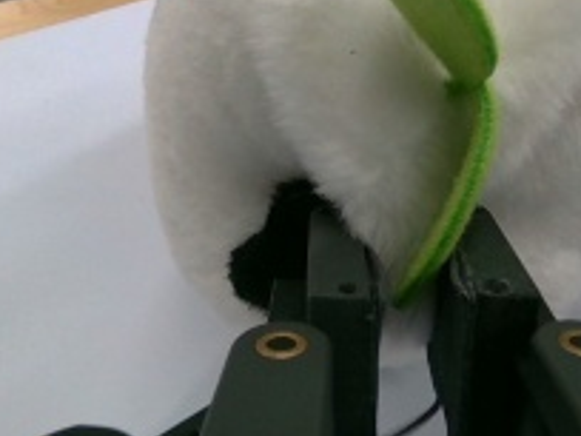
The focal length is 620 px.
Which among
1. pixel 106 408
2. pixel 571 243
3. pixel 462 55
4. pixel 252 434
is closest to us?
pixel 252 434

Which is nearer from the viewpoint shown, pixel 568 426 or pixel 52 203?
pixel 568 426

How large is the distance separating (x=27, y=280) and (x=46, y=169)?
0.216 ft

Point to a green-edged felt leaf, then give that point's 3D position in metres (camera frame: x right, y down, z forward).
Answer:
(474, 155), at (0.026, -0.009, 0.085)

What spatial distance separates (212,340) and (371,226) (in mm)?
156

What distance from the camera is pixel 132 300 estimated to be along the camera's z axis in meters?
0.242

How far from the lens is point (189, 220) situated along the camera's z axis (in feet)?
0.397

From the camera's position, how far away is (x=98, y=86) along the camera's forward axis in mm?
343

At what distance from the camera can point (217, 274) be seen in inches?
5.11

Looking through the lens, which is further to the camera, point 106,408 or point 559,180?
point 106,408

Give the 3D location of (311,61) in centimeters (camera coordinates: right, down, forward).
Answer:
(0.4, -2.5, 10.0)

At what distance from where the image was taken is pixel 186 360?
227 mm

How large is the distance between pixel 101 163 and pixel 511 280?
0.821 ft

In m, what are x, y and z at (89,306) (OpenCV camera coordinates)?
(-0.074, 0.033, 0.236)

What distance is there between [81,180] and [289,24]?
0.202 meters

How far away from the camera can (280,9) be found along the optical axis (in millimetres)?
106

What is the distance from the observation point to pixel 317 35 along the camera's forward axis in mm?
102

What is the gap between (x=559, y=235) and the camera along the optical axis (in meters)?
0.108
